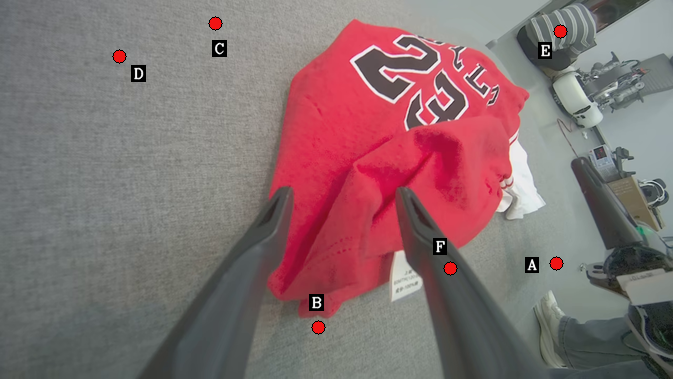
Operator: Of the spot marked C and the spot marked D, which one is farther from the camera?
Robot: The spot marked C.
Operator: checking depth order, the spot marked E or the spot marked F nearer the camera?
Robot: The spot marked F.
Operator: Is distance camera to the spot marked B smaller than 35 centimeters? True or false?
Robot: True.
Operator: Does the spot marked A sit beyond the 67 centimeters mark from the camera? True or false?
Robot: False.
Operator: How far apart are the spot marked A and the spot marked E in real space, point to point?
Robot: 255.0 centimeters.
